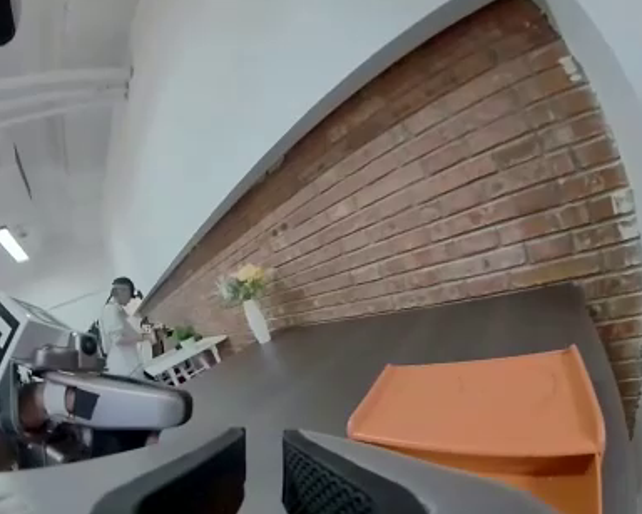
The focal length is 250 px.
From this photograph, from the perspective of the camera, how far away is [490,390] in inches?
9.11

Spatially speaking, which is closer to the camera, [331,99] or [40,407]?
[40,407]

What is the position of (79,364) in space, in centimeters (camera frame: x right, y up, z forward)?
(-19.2, -7.9, 13.2)

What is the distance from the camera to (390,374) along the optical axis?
13.10 inches

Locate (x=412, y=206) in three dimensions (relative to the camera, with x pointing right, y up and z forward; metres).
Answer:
(0.261, 0.146, 0.743)

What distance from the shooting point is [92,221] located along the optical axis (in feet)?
10.266

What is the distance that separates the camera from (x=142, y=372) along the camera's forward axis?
1.416 m

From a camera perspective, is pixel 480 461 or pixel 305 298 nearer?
pixel 480 461

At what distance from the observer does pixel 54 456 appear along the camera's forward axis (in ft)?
0.269

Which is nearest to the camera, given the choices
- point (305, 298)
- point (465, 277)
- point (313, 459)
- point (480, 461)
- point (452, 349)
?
point (313, 459)

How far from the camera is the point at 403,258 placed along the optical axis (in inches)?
31.11

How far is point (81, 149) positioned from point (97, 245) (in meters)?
2.476

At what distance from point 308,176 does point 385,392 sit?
0.790 meters

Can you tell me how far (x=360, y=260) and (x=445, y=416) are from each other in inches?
26.70

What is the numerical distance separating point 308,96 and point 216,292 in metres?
1.299

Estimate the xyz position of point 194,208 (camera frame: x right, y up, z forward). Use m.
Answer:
(-0.642, 0.275, 1.228)

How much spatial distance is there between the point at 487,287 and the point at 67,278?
5402 millimetres

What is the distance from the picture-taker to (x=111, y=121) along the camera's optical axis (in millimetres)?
1806

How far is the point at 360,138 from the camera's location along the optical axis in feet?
2.563

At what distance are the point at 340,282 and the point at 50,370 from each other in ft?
2.931

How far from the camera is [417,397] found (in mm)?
269

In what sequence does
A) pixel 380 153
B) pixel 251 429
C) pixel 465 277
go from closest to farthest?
pixel 251 429
pixel 465 277
pixel 380 153
